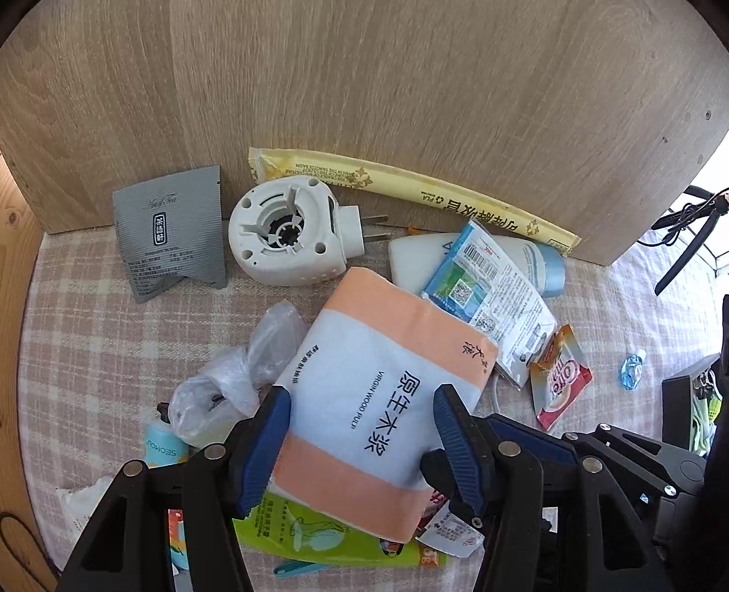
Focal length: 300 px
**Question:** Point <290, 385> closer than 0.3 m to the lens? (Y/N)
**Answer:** Y

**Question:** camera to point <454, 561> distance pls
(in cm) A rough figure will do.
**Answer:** 13 cm

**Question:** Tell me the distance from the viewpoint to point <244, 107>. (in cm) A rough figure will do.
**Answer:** 14 cm

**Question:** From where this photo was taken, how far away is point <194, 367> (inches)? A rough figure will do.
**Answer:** 6 in

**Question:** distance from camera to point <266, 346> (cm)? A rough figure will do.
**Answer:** 13 cm

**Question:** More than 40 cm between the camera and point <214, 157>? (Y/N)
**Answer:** N

